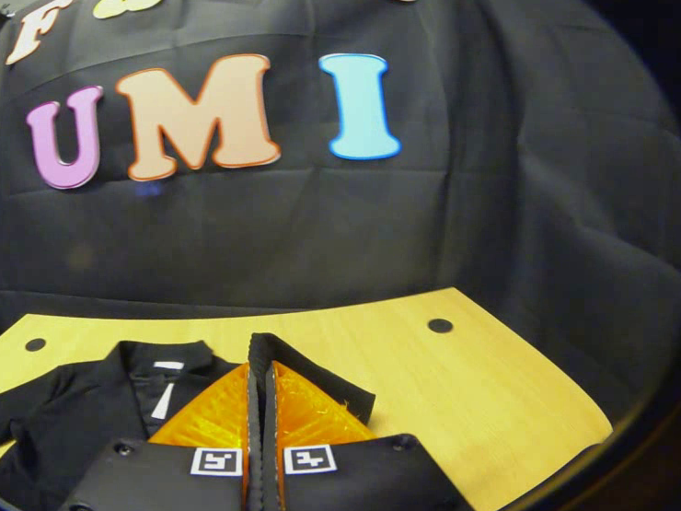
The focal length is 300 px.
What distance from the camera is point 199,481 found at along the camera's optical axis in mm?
47

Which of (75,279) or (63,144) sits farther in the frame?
(75,279)

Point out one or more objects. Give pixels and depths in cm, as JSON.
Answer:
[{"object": "yellow table", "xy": [480, 416], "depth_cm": 34.6}, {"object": "black garment", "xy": [77, 426], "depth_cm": 22.0}]

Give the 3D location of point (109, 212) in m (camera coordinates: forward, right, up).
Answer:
(0.587, -0.564, 0.132)

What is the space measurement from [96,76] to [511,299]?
144.5 centimetres

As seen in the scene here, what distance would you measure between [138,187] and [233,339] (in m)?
0.467

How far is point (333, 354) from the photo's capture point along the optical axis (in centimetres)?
51.1

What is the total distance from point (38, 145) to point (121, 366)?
716mm

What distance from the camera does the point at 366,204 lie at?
0.720 m

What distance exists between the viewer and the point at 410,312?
0.665 m

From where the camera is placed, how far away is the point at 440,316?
2.116 feet

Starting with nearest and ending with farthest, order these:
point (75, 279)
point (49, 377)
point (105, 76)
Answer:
point (49, 377) < point (105, 76) < point (75, 279)

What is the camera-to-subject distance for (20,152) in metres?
0.426

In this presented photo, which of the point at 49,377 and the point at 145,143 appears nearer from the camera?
the point at 49,377

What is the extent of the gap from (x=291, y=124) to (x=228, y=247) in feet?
1.184

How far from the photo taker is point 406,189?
72.4cm

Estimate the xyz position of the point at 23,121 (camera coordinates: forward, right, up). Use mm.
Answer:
(396, -820, 453)

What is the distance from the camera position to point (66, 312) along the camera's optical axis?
635 mm
